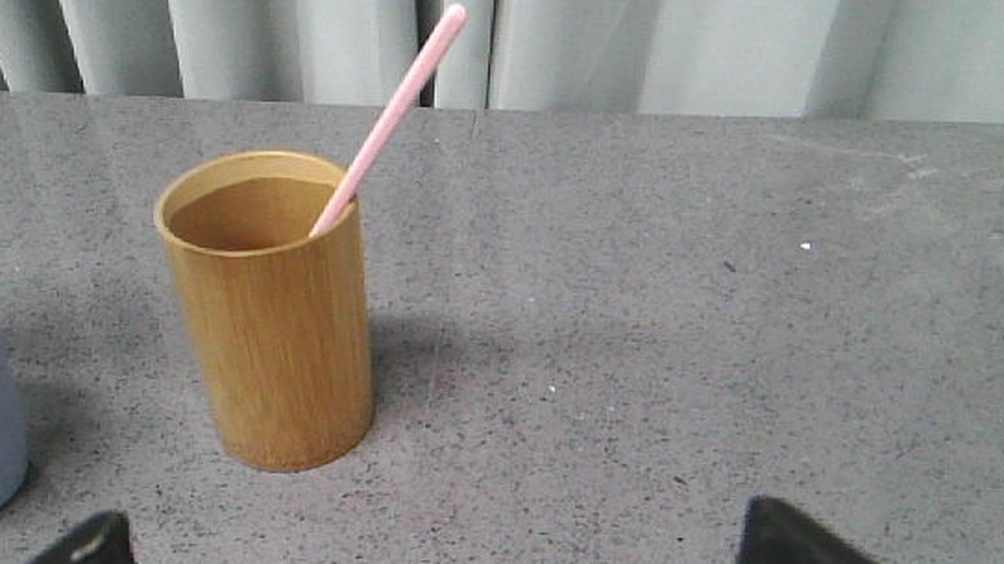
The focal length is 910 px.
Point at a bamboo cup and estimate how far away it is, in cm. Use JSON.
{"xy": [274, 298], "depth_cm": 35.8}
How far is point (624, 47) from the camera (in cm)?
68.9
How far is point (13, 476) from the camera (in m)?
0.416
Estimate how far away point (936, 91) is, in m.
0.684
